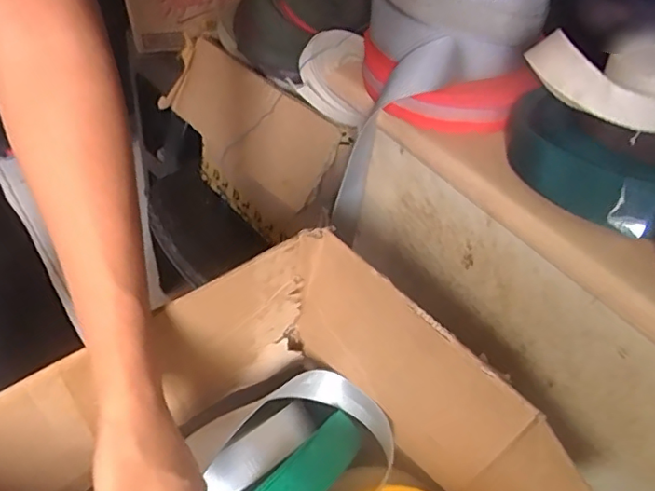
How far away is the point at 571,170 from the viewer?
0.362m

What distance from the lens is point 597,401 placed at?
1.393 ft

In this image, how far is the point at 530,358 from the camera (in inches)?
18.79

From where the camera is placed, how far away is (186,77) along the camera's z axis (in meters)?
0.923

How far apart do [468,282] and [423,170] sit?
114 millimetres

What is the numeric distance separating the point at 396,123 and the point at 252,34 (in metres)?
0.442

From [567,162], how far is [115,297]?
0.305 m

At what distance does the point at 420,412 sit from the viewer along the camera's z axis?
48.2cm

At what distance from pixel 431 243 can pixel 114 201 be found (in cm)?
29.4

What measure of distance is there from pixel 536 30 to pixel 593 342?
0.801ft

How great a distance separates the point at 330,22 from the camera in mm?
785

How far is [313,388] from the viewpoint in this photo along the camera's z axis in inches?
22.08

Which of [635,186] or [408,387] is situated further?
[408,387]

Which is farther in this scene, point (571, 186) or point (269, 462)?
point (269, 462)

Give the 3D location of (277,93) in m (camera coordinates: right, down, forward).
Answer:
(-0.071, -0.218, 0.803)

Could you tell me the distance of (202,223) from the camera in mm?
1129

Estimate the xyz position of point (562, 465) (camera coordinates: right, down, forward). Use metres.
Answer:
(0.163, 0.153, 0.378)

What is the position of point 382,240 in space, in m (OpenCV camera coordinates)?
(0.060, -0.005, 0.597)

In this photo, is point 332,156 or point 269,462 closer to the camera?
point 269,462

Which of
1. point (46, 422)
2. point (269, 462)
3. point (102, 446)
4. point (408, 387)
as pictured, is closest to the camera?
point (102, 446)

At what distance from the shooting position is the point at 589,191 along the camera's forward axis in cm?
35.8

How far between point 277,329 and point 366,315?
0.330 ft

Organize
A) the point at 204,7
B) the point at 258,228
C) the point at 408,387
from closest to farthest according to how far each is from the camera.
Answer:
the point at 408,387 → the point at 258,228 → the point at 204,7
